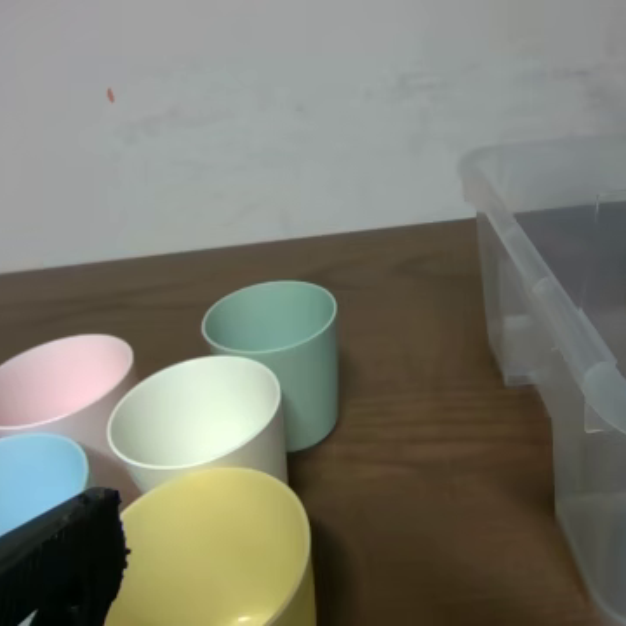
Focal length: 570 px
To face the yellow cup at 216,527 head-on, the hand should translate 6.6 cm to the left and 10.4 cm down.
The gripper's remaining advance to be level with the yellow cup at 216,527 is 9.5 cm.
